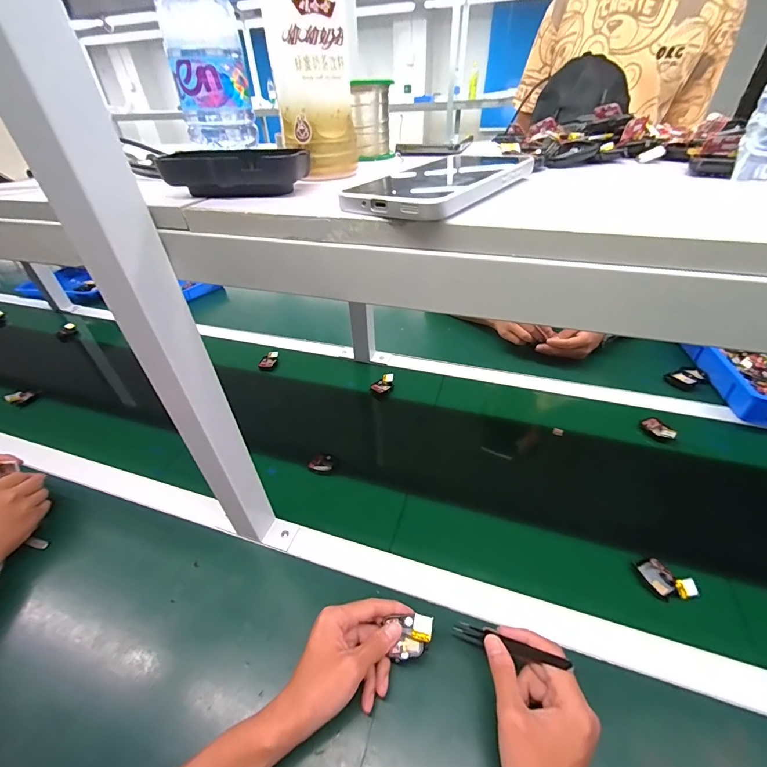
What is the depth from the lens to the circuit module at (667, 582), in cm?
44.1
